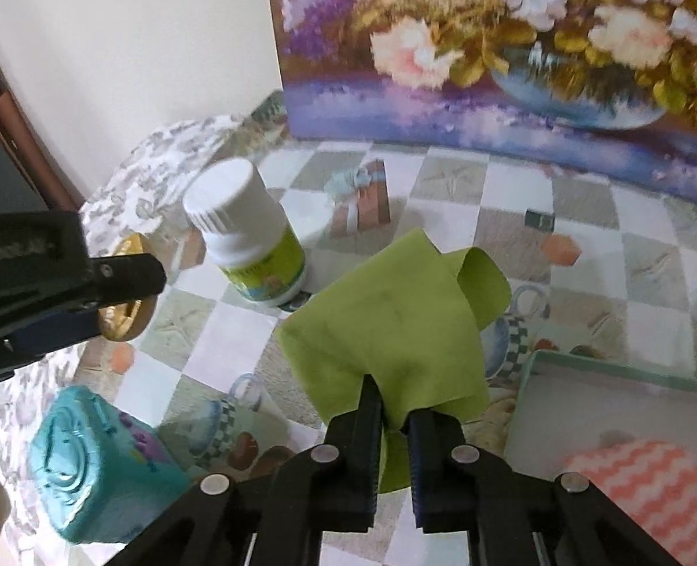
In camera coordinates, the spot at pixel x=626, y=501 has a depth of 105 mm.
The estimated distance from the spot at pixel x=263, y=315 to the spot at pixel x=413, y=385 is 181 mm.
Measured from the camera, the spot at pixel x=693, y=281 is 184 mm away.
The range from the camera to the spot at pixel x=513, y=44 is 233 mm.
For the spot at pixel x=263, y=315 versus the spot at pixel x=413, y=385, the deeper object is the spot at pixel x=263, y=315.
Measured in 3D, the distance from the spot at pixel x=450, y=53 to the spot at pixel x=626, y=501 is 356 mm.
